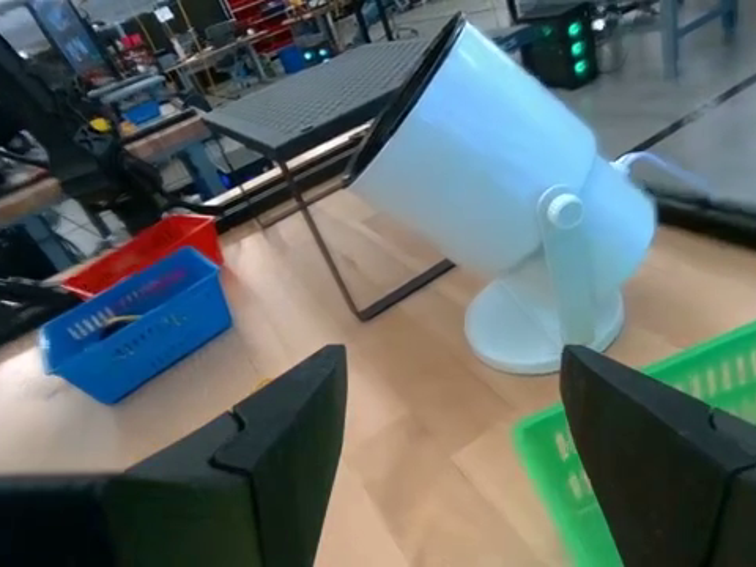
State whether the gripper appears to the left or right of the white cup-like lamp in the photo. Left.
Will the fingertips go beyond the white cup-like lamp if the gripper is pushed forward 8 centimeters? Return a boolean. False
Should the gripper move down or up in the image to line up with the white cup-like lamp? Up.
